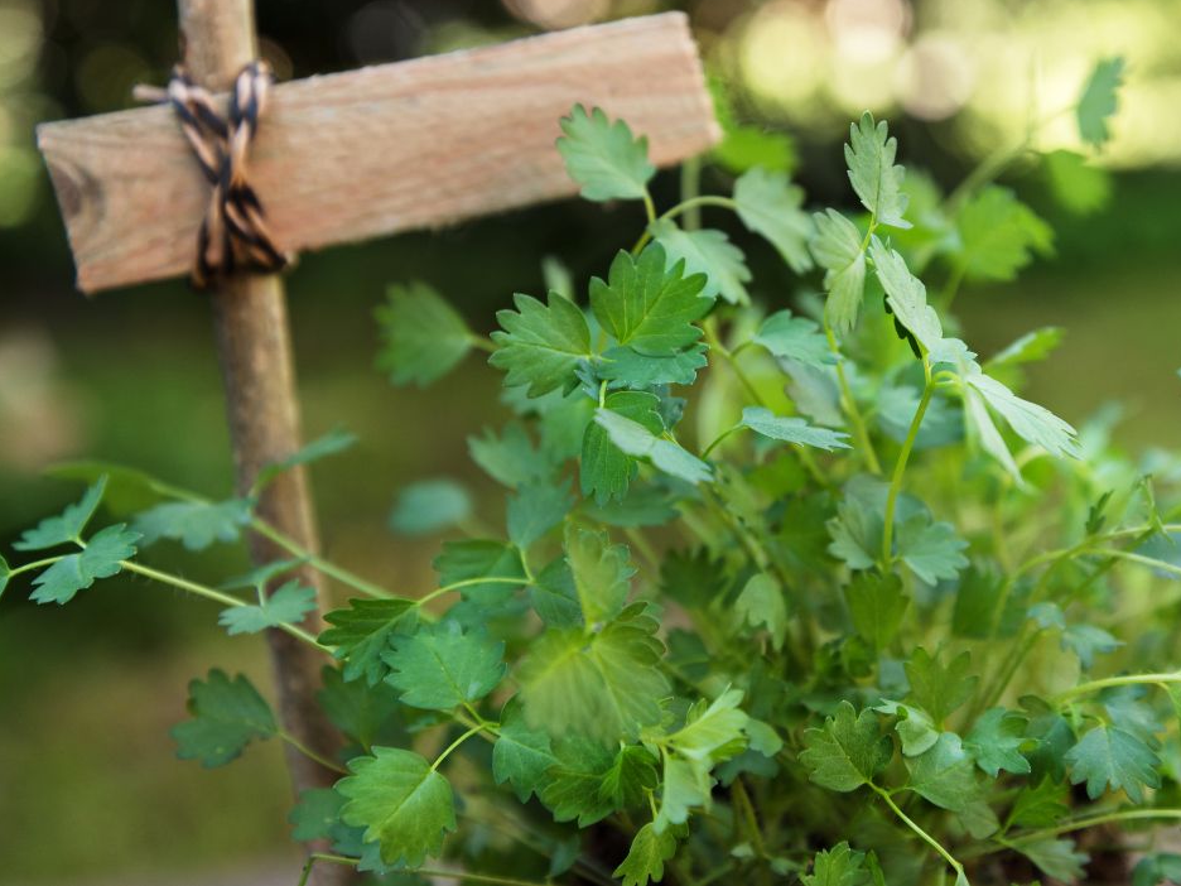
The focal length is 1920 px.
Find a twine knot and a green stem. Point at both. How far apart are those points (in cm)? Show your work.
Twine knot: pixel (223, 173), depth ≈ 28.5 cm
Green stem: pixel (215, 597), depth ≈ 26.0 cm
Difference in the image plane ≈ 6.0 cm
Depth difference = 28.5 - 26.0 = 2.5 cm
Straight-line distance = sqrt(difference in the image plane^2 + depth difference^2) = sqrt(6.0^2 + 2.5^2) = 6.5 cm
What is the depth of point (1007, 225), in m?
0.306
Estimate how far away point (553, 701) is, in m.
0.219
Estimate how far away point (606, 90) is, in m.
0.297
